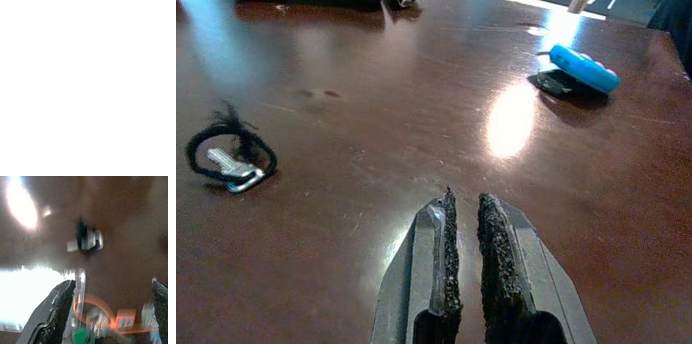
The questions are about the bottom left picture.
distance from camera to the surface at x=64, y=319 (cm): 8.9
depth reading for the surface at x=33, y=261 (cm): 17.0
straight-line distance the surface at x=33, y=261 to the surface at x=17, y=264 (cm): 1.8
